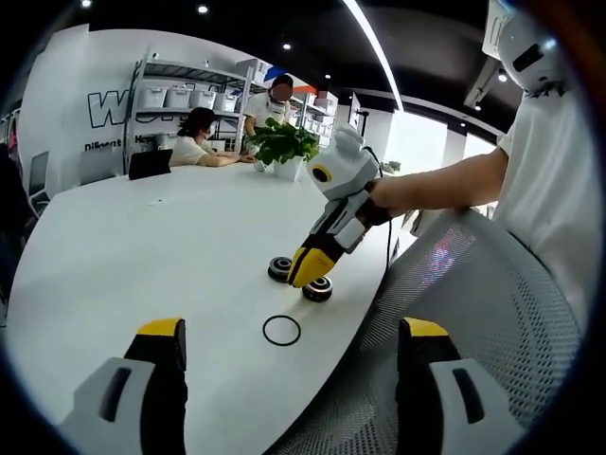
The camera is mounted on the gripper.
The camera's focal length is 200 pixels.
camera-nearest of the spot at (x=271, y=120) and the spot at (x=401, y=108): spot at (x=271, y=120)
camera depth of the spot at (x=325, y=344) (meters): 0.2
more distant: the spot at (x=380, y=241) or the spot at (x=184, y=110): spot at (x=184, y=110)
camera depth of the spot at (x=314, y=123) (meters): 4.2
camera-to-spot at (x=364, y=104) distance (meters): 5.1
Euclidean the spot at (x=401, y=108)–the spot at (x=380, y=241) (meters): 6.0
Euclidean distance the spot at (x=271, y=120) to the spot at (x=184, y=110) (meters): 1.6
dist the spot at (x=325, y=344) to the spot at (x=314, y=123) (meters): 4.8
